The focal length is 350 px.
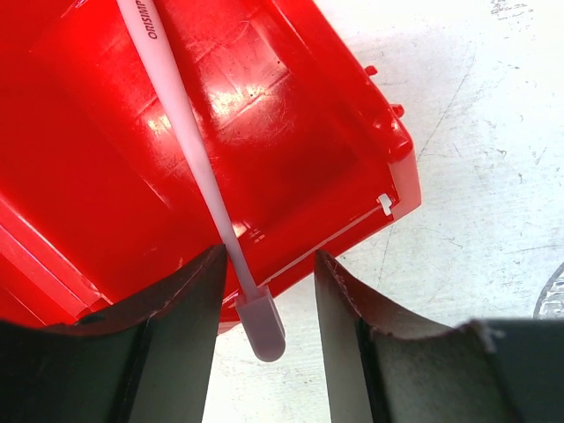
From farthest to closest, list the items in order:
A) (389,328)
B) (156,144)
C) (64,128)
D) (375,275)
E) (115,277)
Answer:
(375,275) → (156,144) → (64,128) → (115,277) → (389,328)

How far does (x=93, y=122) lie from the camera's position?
17.5cm

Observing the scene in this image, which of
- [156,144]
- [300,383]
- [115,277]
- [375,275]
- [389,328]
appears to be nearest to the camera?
[389,328]

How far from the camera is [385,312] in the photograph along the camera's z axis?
0.080m

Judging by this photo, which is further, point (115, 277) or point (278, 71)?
point (278, 71)

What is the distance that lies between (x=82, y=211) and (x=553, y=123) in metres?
0.219

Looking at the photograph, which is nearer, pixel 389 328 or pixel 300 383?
pixel 389 328

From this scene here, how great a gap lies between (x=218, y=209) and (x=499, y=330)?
11.3cm

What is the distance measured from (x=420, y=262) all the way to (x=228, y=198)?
0.374 ft

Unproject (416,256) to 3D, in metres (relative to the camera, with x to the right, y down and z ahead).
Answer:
(0.077, 0.023, 0.195)

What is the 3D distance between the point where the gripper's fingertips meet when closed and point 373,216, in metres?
0.049

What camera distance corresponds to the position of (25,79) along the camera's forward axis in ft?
0.501

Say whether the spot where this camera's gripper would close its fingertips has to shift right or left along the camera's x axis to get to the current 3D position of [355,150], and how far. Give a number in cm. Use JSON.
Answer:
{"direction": "right", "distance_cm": 4.3}

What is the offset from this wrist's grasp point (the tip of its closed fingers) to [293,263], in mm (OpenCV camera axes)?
(11, 5, 12)

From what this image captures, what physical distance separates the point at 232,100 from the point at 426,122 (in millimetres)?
97

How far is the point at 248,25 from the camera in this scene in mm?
160

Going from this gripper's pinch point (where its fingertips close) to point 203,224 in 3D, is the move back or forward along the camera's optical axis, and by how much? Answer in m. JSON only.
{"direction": "forward", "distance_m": 0.041}

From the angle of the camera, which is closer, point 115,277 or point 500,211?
point 115,277

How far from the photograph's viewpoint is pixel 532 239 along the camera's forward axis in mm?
188

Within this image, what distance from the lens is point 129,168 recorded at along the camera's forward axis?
178 millimetres

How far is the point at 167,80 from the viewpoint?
0.120 meters

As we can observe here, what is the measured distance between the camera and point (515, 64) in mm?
161

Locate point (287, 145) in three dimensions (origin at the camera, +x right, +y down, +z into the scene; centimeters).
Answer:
(0.4, -3.6, 17.8)

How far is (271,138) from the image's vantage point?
0.580ft

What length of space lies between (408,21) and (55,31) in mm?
165

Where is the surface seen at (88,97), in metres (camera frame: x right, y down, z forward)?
(-0.096, -0.059, 0.172)

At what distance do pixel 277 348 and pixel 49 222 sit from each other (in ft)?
0.322
